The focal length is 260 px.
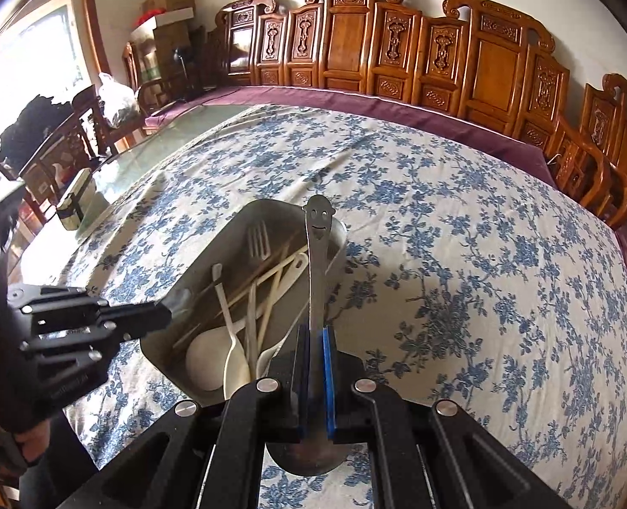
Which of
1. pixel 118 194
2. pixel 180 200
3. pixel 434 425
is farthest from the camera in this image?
pixel 118 194

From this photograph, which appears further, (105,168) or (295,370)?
(105,168)

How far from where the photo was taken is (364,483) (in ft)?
0.48

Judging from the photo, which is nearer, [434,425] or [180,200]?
[434,425]

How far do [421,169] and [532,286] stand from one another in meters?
0.26

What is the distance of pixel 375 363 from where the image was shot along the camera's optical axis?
0.709 ft

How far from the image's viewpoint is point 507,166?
1.423ft

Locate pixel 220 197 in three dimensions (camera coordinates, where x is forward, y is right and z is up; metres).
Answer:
(0.386, -0.145, 0.091)

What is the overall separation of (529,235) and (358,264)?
0.959 ft

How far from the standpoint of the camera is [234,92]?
1250 millimetres

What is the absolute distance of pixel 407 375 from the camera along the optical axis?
20.6 centimetres

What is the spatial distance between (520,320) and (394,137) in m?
0.42

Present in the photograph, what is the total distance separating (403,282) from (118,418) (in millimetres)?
348

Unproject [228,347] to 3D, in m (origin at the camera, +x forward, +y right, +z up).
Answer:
(0.214, -0.076, -0.082)

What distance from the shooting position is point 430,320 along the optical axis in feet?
0.78

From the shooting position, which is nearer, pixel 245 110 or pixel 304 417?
pixel 304 417

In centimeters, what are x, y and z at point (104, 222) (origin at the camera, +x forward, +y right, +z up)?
(38.4, -40.3, 6.8)

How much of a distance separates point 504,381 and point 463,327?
0.08 metres

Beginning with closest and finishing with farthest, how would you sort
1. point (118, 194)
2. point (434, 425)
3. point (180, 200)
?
1. point (434, 425)
2. point (180, 200)
3. point (118, 194)

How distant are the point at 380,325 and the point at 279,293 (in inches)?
4.14

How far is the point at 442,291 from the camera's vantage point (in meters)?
0.26

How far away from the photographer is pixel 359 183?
1.263ft

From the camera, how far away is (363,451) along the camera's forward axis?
0.544 ft
